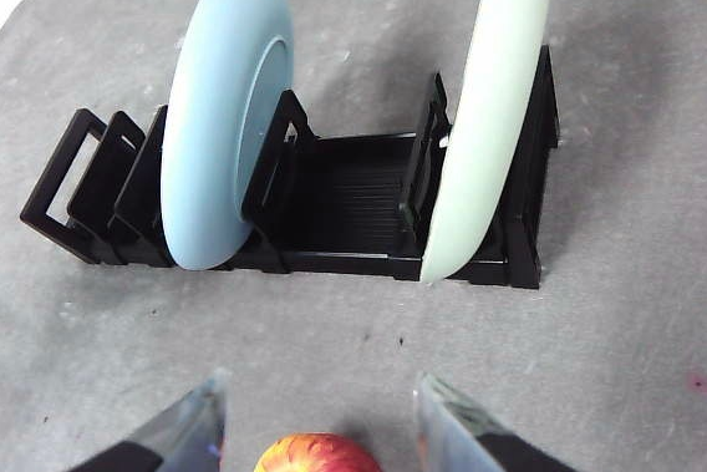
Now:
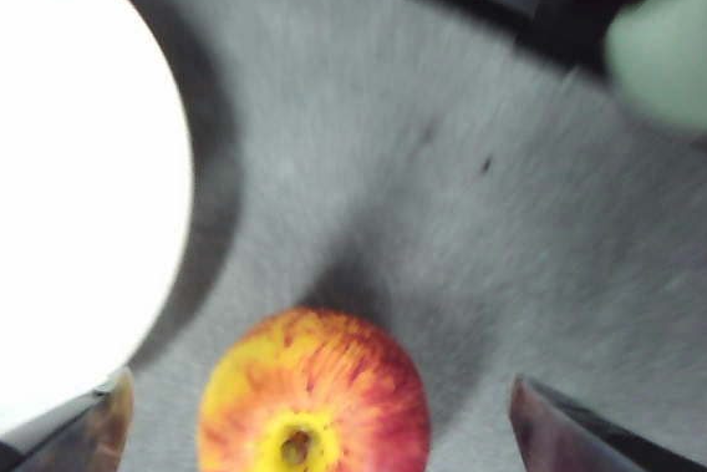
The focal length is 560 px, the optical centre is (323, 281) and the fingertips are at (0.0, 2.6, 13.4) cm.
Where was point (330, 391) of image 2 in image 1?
[300, 458]
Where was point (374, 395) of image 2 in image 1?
[321, 453]
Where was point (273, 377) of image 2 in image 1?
[273, 461]
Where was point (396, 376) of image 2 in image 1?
[334, 444]
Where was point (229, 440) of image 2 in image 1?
out of view
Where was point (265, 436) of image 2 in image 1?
out of view
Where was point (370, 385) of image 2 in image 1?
[319, 449]
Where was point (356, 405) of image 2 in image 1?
[313, 461]
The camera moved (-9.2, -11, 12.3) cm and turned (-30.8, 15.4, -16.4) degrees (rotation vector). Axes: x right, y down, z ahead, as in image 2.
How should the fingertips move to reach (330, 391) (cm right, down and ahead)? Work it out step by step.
Same point in image 1: (300, 458)
Lens distortion: small
Without the rotation = (300, 458) rotated by (30.8, -15.4, 16.4) degrees = (137, 115)
Disparity in y = 115 - 391 = -276 px
Pixels from centre = 115 - 281 = -166 px
Depth = (focal length * move down - pixels from centre * move ahead) / disparity = (560 * (-11) - (-166) * 12.3) / (-276) = (-6160 - (-2041.8)) / (-276) = -4118.2 / (-276) = 14.9 cm
Right of the camera = (x - centre x) * depth / focal length = (330 - 323) * 14.9 / 560 = 0.2 cm
Down from the camera = (y - centre y) * depth / focal length = (391 - 281) * 14.9 / 560 = 2.9 cm
From the fingertips = (right, down, depth) - fingertips = (0.2, 2.9, 14.9) - (0.0, 2.6, 13.4) = (0.2, 0.3, 1.5) cm
Would closing now pinch that exact spot? maybe
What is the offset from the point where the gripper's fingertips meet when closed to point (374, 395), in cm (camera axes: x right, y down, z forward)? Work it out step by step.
Same point in image 1: (321, 453)
Lens distortion: small
Without the rotation = (321, 453) rotated by (30.8, -15.4, 16.4) degrees = (160, 116)
Disparity in y = 116 - 395 = -279 px
Pixels from centre = 116 - 281 = -165 px
Depth = (focal length * move down - pixels from centre * move ahead) / disparity = (560 * (-11) - (-165) * 12.3) / (-279) = (-6160 - (-2029.5)) / (-279) = -4130.5 / (-279) = 14.8 cm
Right of the camera = (x - centre x) * depth / focal length = (374 - 323) * 14.8 / 560 = 1.3 cm
Down from the camera = (y - centre y) * depth / focal length = (395 - 281) * 14.8 / 560 = 3.0 cm
From the fingertips = (right, down, depth) - fingertips = (1.3, 3.0, 14.8) - (0.0, 2.6, 13.4) = (1.3, 0.4, 1.4) cm
Would closing now pinch that exact spot? maybe
